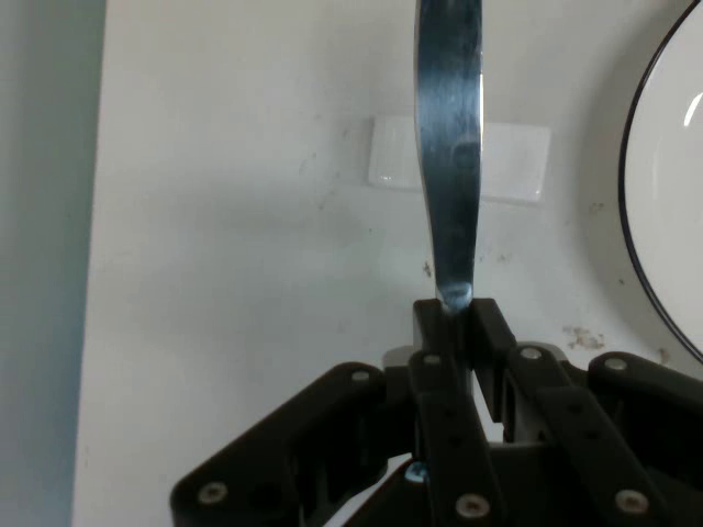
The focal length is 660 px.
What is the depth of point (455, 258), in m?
0.190
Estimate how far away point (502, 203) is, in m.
0.289
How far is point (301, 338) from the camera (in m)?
0.313
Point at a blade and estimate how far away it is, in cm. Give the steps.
Location: (447, 213)
Endpoints: (420, 157), (480, 157)
Size in the image = 480 − 420 = 60 px
Actual size ≈ 1.6 cm
Depth = focal length × actual size ÷ size in the image = 660 × 1.6 ÷ 60 = 17.6 cm
